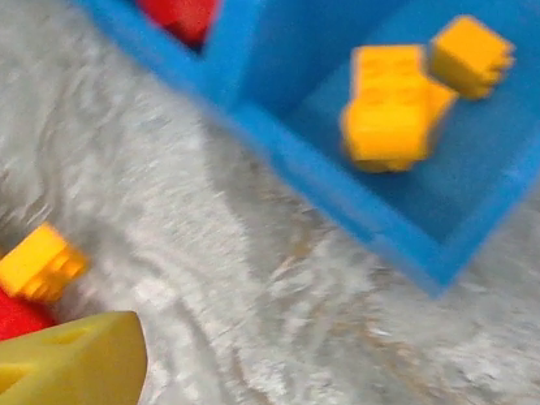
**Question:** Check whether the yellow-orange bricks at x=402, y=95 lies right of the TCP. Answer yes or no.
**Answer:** yes

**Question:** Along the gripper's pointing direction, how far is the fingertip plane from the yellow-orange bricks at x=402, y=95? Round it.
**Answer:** I'd say 16 cm.

